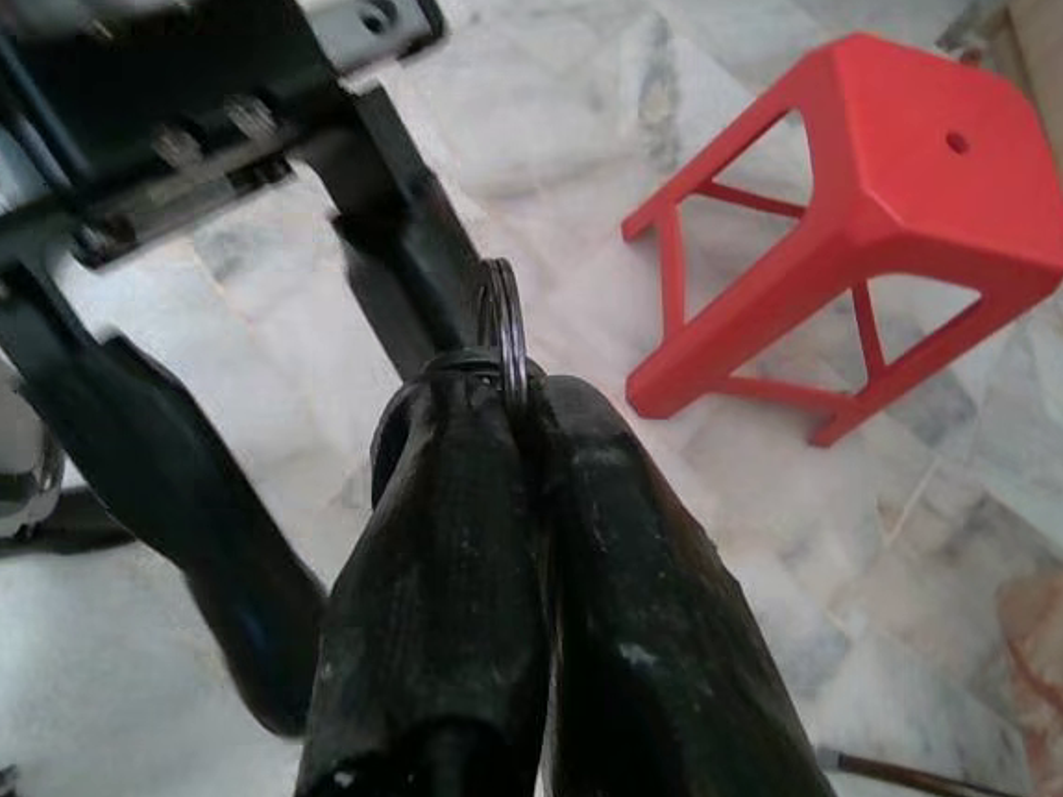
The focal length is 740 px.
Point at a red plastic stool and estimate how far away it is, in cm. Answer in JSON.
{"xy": [930, 161], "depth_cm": 72.4}
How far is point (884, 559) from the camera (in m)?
1.01
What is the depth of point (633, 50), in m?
1.31
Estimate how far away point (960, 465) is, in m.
1.11
